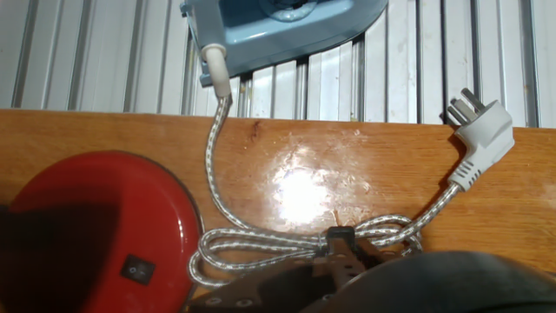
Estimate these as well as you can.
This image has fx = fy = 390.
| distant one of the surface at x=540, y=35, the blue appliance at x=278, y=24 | surface at x=540, y=35 |
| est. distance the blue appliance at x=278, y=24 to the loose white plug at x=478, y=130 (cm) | 15.9 |
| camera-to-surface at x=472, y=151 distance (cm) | 28.0 |
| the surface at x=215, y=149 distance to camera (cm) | 30.4 |
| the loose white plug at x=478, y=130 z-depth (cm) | 27.6 |
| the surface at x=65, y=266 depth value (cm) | 26.2 |
